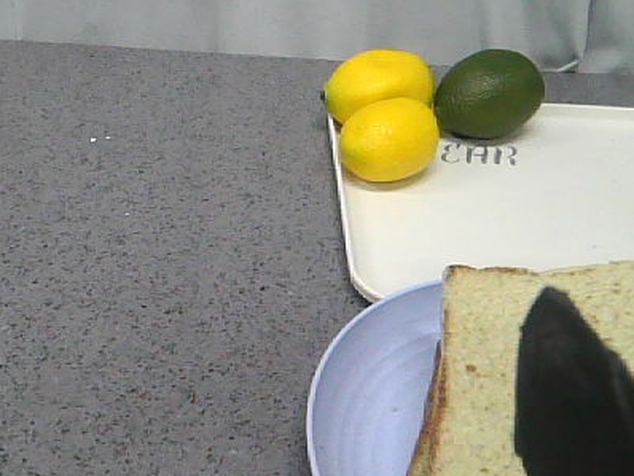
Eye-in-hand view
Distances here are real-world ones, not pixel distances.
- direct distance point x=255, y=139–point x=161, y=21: 19.2 cm.
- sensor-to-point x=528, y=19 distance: 73.3 cm.
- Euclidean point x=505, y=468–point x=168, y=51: 52.3 cm.
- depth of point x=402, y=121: 53.0 cm.
